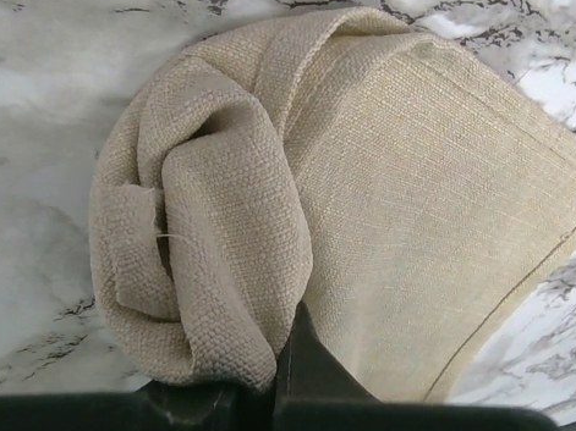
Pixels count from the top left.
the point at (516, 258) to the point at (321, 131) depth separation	90 millimeters
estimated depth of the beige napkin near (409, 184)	165 millimeters
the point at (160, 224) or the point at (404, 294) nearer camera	The point at (160, 224)
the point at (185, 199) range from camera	99 millimeters
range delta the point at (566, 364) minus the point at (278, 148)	238 millimeters
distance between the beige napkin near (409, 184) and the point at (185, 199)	91 millimeters
